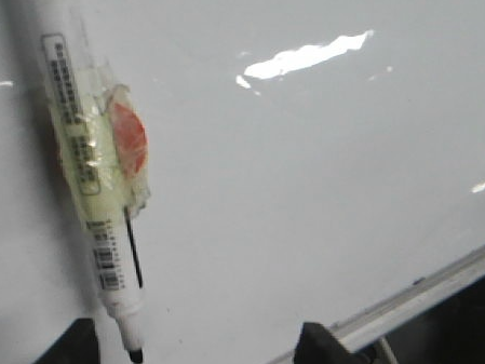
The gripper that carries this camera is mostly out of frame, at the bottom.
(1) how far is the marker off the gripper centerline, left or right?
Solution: left: 3 cm
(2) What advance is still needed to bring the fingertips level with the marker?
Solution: 5 cm
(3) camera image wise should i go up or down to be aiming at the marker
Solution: up
